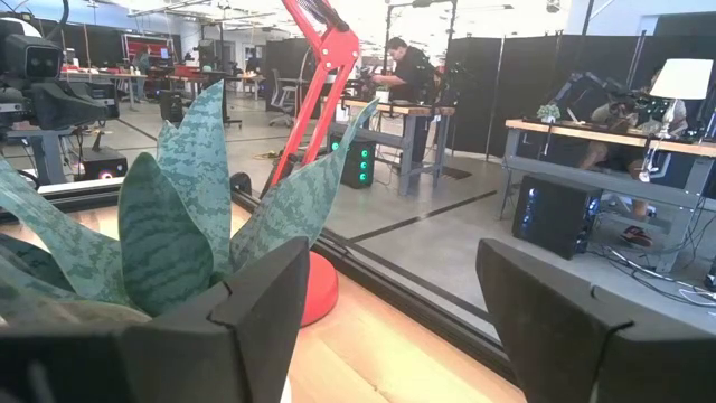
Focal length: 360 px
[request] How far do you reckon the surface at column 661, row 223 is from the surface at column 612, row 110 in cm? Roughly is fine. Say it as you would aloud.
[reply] ninety-three centimetres
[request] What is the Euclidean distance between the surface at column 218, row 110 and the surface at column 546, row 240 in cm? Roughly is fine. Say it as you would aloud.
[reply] two hundred seventy-nine centimetres
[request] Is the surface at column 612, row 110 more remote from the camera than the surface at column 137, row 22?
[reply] no
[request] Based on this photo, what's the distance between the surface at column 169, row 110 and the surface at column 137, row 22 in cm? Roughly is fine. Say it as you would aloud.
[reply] one hundred six centimetres
